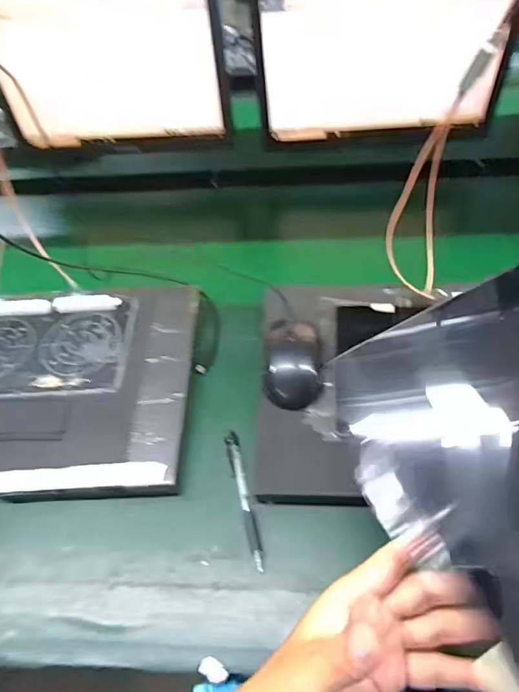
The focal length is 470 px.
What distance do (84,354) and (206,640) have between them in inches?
12.49

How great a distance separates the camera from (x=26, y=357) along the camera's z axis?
54.9 cm

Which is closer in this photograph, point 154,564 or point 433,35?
point 154,564

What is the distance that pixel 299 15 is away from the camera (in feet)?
2.01

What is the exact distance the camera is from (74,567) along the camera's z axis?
0.43 meters

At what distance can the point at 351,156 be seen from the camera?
76.8 cm

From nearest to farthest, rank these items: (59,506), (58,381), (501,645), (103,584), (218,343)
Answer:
1. (501,645)
2. (103,584)
3. (59,506)
4. (58,381)
5. (218,343)

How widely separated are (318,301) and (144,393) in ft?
0.74

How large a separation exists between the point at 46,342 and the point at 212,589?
0.34 meters

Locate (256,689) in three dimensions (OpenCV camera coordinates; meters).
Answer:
(-0.001, 0.200, 0.278)

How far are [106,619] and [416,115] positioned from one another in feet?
2.46

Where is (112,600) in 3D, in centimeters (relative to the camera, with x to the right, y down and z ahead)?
(-12.6, 21.8, 41.1)

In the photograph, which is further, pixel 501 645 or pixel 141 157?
pixel 141 157

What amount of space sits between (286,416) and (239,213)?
1.542 feet

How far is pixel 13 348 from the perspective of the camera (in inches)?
21.96

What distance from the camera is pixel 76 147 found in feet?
2.53

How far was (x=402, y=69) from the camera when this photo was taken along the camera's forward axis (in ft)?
2.15

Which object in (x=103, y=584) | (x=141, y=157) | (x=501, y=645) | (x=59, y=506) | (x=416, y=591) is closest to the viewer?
(x=501, y=645)

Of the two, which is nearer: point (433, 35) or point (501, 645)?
point (501, 645)

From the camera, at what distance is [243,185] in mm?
803

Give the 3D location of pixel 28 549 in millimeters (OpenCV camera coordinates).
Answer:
(-213, 188, 443)

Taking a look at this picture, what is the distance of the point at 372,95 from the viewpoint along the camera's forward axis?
69.1 cm

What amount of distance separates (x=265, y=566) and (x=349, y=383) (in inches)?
7.28
